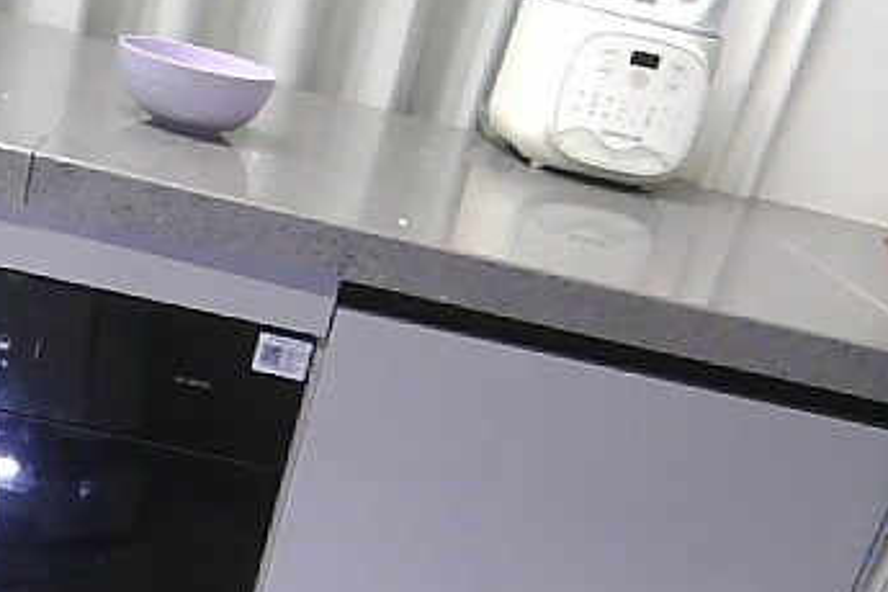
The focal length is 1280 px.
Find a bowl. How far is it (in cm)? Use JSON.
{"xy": [189, 86], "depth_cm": 102.9}
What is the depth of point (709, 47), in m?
1.312
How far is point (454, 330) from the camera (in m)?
0.952
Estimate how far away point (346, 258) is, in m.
0.913
